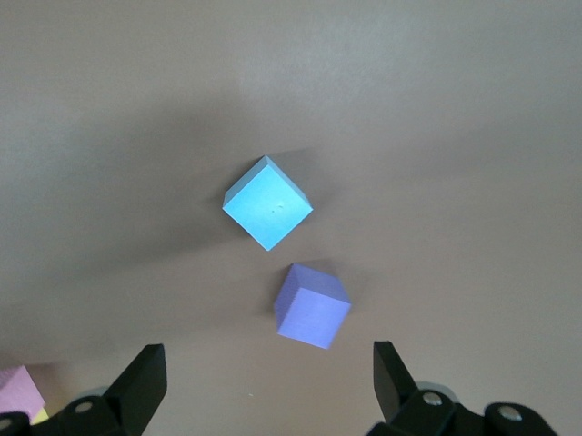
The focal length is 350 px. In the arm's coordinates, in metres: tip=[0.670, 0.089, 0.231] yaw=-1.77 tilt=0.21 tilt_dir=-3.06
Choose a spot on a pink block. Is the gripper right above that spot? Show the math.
Pink block: at (19, 392)
Spot straight below the gripper: (268, 225)
Offset right in the image ~ -0.293 m
Offset up in the image ~ -0.207 m
Image right, in the arm's axes = (cos(yaw), sin(yaw)) = (cos(-1.77), sin(-1.77)) = (-0.198, -0.980)
Image up, in the arm's axes = (-sin(yaw), cos(yaw)) = (0.980, -0.198)
Move = offset right * image right + offset up * image up = -0.293 * (-0.198, -0.980) + (-0.207) * (0.980, -0.198) = (-0.145, 0.328) m
New position = tip + move = (0.670, 0.089) + (-0.145, 0.328) = (0.525, 0.417) m
Length of the move = sqrt((-0.145)**2 + 0.328**2) = 0.359 m
Lined up (within 0.02 m)? 0.359 >= 0.02, so no
